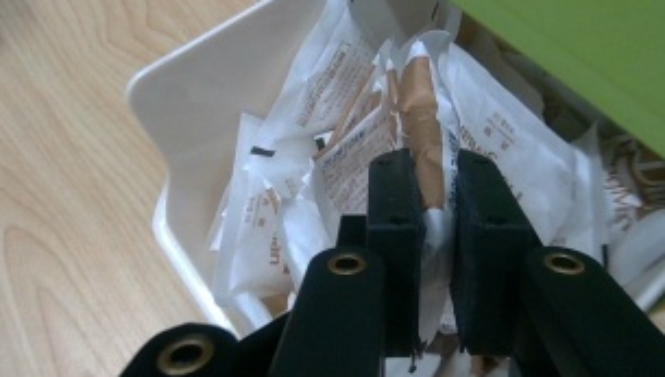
The picture puts the green lid near column 620, row 29 at a depth of one hundred twenty-two millimetres.
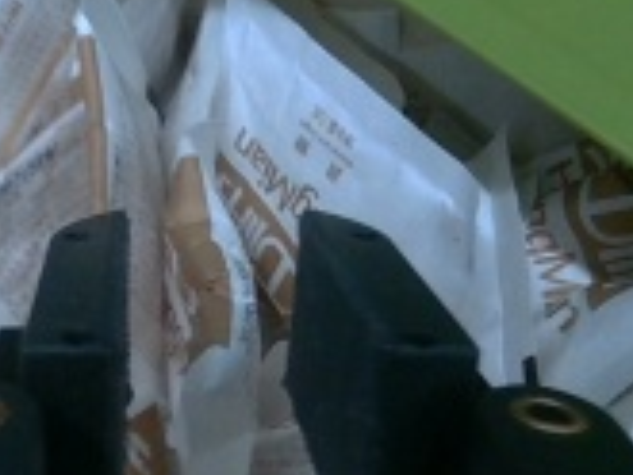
The picture puts pixel column 151, row 174 at a depth of one hundred forty-six millimetres.
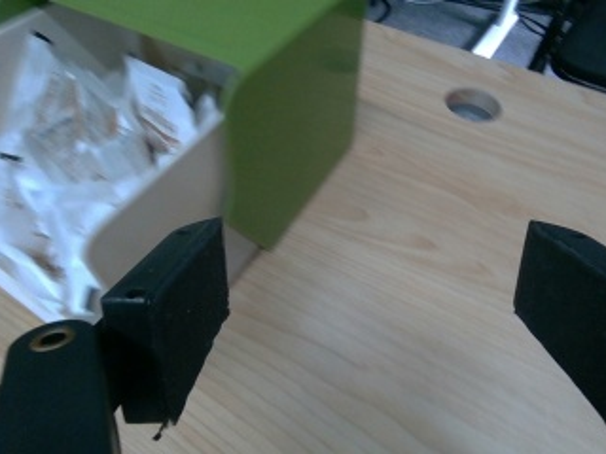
The picture puts the box wall near column 163, row 203 at a depth of one hundred sixty-three millimetres.
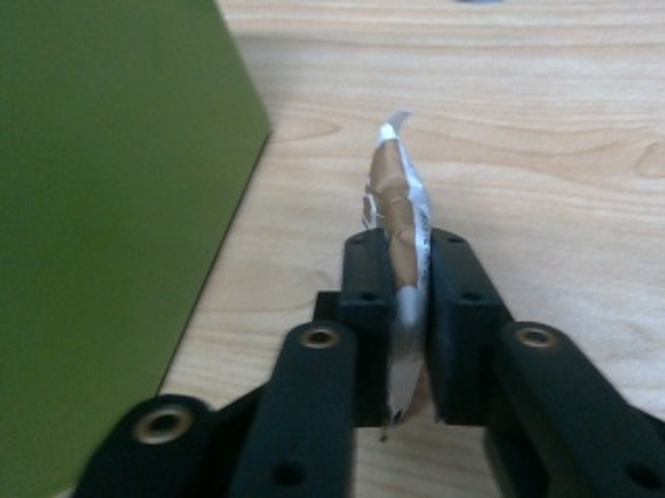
The picture puts the thin brown-and-white packet near column 395, row 198 at a depth of one hundred eleven millimetres.
